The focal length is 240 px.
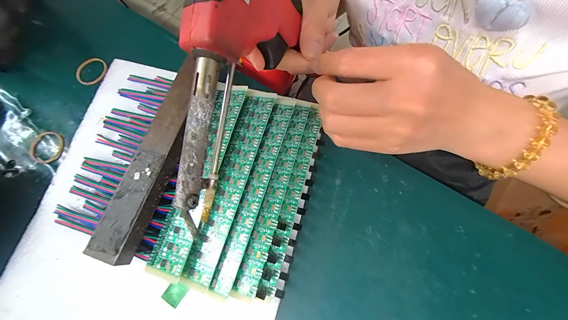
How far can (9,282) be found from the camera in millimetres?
195

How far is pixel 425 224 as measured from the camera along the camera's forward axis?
201 millimetres

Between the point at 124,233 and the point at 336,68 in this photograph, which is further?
the point at 124,233

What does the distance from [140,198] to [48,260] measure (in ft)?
0.335

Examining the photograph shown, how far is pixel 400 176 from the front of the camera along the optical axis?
213 millimetres

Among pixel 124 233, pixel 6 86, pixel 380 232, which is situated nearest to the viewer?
pixel 124 233

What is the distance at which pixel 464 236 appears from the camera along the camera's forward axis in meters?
0.196

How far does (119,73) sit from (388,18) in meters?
0.270

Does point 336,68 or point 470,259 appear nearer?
point 336,68

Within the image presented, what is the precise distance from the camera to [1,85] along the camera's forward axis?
27.2 cm

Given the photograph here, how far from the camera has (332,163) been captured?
8.63 inches

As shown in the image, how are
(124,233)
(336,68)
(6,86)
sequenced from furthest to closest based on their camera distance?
(6,86) > (124,233) > (336,68)

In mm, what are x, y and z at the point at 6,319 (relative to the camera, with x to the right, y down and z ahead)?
(-214, 123, 187)

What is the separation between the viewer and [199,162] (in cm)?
13.6

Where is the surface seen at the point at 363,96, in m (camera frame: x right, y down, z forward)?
(0.045, -0.036, 0.139)

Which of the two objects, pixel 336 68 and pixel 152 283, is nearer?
pixel 336 68

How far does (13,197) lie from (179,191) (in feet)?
0.701

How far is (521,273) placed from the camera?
185mm

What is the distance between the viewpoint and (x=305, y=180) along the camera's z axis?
20.1 centimetres

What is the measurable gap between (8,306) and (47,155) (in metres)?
0.131

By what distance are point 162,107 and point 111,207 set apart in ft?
0.287

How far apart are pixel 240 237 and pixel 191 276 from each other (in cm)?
4.4

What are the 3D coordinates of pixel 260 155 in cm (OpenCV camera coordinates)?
(-1.9, -0.4, 20.4)
